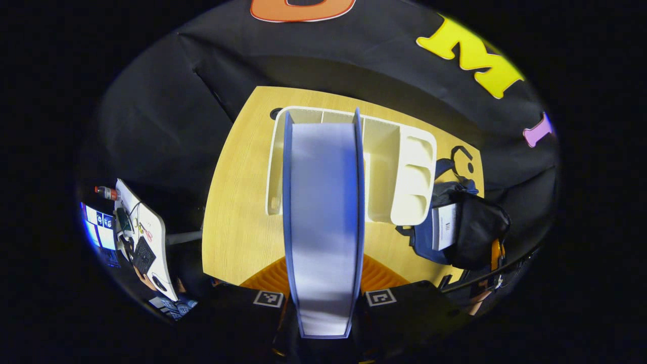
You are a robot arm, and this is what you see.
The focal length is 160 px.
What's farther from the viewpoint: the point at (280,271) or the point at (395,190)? point at (395,190)
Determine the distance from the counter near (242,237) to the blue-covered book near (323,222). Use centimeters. 39.1
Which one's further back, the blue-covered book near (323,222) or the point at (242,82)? point at (242,82)
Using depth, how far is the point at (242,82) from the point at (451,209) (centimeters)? 89.1
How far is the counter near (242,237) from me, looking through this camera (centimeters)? 37.7
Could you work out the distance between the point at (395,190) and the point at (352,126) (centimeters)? 22.8
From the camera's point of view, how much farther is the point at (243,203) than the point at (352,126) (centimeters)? 30.0
